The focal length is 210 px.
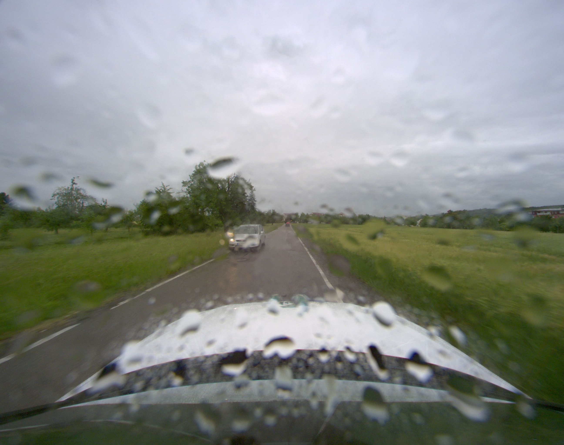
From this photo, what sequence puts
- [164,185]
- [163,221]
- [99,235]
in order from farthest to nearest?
1. [164,185]
2. [163,221]
3. [99,235]

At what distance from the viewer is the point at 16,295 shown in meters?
4.33

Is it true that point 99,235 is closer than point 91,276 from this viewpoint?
No

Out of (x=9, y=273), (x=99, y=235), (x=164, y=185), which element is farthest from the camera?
(x=164, y=185)

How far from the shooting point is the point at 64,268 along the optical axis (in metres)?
6.36

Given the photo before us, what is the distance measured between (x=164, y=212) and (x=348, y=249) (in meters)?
30.3

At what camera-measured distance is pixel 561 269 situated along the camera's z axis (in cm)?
547

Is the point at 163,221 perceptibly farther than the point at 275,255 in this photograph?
Yes

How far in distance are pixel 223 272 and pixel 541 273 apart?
8.17 m

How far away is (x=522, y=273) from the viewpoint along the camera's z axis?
469cm

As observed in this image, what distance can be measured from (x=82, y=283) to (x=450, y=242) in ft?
56.8

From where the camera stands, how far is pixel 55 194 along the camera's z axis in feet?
82.5

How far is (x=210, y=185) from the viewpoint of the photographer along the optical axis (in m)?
23.8

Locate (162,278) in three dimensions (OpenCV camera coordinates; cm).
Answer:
(-358, 164, 613)

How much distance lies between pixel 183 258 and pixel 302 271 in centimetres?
464

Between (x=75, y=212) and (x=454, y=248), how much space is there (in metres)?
39.2

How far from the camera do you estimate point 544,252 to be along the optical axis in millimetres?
8782

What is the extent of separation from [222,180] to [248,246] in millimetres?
14884

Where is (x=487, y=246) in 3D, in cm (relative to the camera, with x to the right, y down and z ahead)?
(1082, 132, 1134)

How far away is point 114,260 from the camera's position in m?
6.55

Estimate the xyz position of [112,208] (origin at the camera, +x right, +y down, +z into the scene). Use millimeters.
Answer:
(-22413, -1702, 27327)

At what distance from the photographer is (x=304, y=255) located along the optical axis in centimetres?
999

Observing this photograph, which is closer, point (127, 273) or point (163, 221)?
point (127, 273)
